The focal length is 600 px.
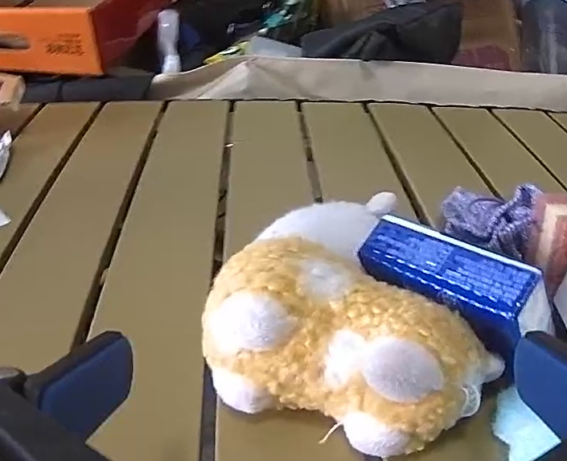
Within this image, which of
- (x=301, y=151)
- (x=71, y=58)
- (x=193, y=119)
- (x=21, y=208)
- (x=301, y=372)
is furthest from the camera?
(x=71, y=58)

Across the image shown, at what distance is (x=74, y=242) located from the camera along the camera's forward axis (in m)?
0.326

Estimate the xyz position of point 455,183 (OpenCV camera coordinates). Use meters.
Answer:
(0.119, -0.032, 0.403)

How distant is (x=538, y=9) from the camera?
66.8 centimetres

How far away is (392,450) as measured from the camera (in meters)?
0.193

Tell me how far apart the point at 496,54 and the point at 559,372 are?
63.8 centimetres

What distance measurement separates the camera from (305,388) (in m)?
0.200

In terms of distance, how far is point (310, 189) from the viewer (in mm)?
391

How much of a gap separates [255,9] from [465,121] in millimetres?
269

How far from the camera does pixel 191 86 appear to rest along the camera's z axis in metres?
0.565

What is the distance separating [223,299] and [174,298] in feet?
0.293

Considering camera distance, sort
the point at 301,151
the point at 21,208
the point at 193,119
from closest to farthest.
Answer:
1. the point at 21,208
2. the point at 301,151
3. the point at 193,119

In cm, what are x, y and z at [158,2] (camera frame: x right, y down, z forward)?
(-14.8, -25.9, 64.7)

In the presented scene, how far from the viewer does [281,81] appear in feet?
1.829

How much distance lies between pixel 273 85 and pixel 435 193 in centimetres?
23.0

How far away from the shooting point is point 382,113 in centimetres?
52.1

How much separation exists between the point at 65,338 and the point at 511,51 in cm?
61.4

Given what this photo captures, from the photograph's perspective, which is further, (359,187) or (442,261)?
(359,187)

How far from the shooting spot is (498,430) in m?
0.203

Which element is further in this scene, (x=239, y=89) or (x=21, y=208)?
(x=239, y=89)

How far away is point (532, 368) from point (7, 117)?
19.61 inches

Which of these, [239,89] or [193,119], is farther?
[239,89]

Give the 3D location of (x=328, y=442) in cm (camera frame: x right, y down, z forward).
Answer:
(1.6, 7.9, 21.3)
